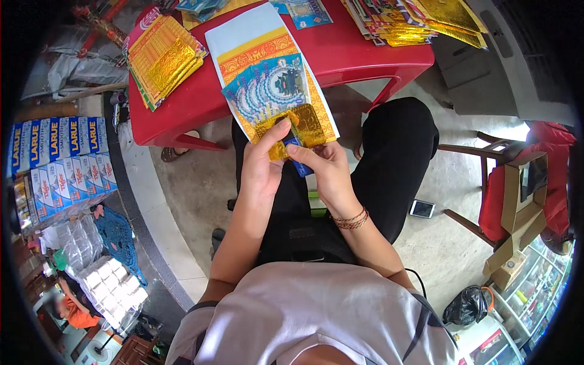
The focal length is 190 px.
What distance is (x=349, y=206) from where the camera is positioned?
268 millimetres

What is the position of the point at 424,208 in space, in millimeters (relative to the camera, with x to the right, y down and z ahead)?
(655, 102, 774)

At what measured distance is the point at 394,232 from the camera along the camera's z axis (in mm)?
357

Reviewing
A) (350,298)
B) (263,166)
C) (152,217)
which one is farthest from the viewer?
(152,217)

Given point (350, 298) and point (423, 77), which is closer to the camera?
point (350, 298)

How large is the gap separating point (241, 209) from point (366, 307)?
0.223 meters

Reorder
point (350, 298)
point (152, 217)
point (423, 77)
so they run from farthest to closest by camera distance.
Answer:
1. point (152, 217)
2. point (423, 77)
3. point (350, 298)

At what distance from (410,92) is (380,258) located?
72.7 cm

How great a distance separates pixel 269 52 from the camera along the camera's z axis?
0.230m

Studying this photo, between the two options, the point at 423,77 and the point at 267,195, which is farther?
the point at 423,77

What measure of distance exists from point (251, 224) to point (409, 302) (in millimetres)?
256

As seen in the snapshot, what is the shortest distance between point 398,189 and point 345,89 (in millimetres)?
569

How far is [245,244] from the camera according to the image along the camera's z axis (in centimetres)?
29.7

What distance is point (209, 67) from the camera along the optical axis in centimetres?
24.2

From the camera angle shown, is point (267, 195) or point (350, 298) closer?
point (350, 298)

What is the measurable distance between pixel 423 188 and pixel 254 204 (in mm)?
855

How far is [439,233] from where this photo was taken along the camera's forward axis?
2.702 feet

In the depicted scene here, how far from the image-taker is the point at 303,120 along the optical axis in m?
0.255

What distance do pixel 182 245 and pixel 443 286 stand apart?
1.783 metres

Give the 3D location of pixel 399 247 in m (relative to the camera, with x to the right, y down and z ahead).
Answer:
(0.553, 0.312, 0.839)

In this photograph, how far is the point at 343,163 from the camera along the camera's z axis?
26.3 centimetres

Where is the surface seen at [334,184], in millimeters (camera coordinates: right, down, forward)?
(55, -5, 252)

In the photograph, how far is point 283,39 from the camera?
8.79 inches
